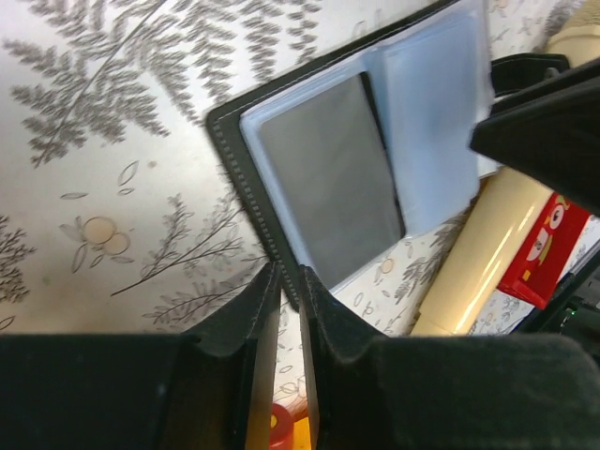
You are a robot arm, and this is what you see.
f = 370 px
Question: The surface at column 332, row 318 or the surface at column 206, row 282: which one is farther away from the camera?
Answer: surface at column 206, row 282

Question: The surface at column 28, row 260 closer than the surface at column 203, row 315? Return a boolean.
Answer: true

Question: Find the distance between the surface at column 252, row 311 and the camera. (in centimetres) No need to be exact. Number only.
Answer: 9

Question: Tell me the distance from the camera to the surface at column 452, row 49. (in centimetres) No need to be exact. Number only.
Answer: 17

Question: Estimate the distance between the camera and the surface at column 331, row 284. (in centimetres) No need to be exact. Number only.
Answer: 18

